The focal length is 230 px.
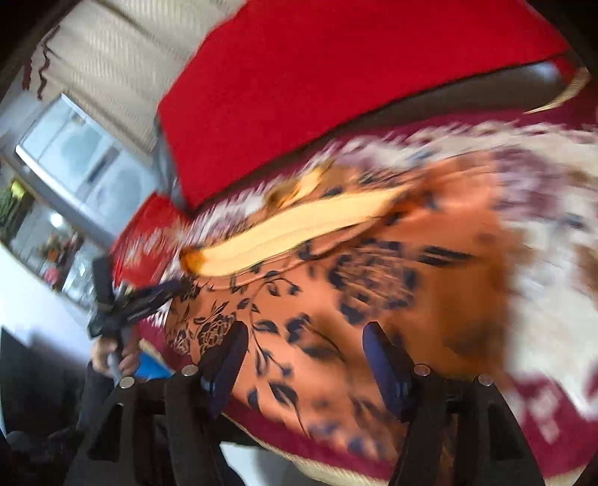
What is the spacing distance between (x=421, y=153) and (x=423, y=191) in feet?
0.329

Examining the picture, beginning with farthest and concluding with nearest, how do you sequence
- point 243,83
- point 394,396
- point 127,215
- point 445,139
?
1. point 127,215
2. point 243,83
3. point 445,139
4. point 394,396

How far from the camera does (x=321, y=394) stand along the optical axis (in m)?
0.165

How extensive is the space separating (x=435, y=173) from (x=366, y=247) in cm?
10.7

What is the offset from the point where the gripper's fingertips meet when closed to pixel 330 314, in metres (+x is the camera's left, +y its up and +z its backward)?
(-0.023, -0.008, -0.068)

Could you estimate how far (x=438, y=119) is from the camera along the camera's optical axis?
0.267 meters

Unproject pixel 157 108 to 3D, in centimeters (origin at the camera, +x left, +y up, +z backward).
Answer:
(64.4, 68.1, -68.8)

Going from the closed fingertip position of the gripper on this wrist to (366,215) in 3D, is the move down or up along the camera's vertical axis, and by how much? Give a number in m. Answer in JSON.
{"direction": "up", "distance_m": 0.083}

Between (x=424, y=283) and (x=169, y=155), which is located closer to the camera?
(x=424, y=283)

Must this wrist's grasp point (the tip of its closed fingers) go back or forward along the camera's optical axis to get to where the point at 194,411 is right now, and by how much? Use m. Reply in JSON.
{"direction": "back", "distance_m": 0.073}

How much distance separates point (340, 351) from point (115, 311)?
0.958ft

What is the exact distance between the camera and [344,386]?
0.519 ft

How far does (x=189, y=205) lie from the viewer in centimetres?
81.0

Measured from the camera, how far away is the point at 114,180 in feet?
3.212

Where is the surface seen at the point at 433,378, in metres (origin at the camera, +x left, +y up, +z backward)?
(-0.048, -0.042, -0.067)

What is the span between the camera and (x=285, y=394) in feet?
0.597

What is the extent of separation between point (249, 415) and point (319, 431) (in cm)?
8.5

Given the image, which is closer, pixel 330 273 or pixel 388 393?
pixel 388 393

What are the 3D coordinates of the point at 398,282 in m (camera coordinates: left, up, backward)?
(-0.076, -0.016, -0.173)

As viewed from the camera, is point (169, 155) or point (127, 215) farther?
point (127, 215)

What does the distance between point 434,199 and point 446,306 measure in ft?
0.335

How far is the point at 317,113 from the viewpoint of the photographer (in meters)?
0.414

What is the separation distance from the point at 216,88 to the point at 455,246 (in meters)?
0.728

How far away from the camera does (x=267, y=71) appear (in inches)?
16.36

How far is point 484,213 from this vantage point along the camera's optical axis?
14.6cm

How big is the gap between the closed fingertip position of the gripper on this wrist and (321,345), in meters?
0.068

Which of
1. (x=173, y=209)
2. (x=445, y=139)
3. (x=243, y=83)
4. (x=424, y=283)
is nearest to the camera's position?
(x=424, y=283)
